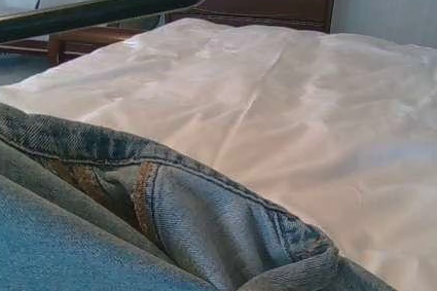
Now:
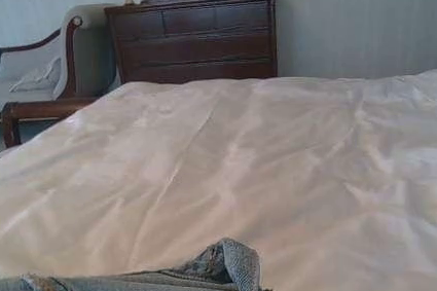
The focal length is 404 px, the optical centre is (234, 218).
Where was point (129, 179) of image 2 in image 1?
[203, 99]
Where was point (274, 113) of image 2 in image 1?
[347, 63]
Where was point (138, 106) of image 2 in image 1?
[199, 39]
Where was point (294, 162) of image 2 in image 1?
[382, 108]
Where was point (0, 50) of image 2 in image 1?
out of view
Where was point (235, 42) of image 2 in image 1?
[291, 0]
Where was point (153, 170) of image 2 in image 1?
[228, 94]
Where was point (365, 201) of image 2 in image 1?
out of view
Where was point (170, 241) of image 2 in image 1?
[256, 160]
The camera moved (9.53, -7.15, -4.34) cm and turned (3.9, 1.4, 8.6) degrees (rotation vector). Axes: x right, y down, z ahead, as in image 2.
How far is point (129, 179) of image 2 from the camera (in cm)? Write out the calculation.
In image 1: (203, 99)
Lens distortion: small
With the camera's turn undone = (203, 99) rotated by (-3.9, -1.4, -8.6) degrees = (179, 135)
Parallax in x = 179 - 129 = 50 px
Pixels from centre = 179 - 234 = -55 px
Depth = (focal length × move right - pixels from centre × move ahead) / parallax = (404 × 9.53 - (-55) × (-4.34)) / 50 = (3850.12 - 238.7) / 50 = 3611.42 / 50 = 72.2 cm
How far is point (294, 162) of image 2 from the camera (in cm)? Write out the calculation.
In image 1: (382, 108)
Lens distortion: small
With the camera's turn undone = (382, 108) rotated by (-3.9, -1.4, -8.6) degrees = (353, 118)
Parallax in x = 353 - 294 = 59 px
Pixels from centre = 353 - 234 = 119 px
Depth = (focal length × move right - pixels from centre × move ahead) / parallax = (404 × 9.53 - 119 × (-4.34)) / 59 = (3850.12 - (-516.46)) / 59 = 4366.58 / 59 = 74.0 cm
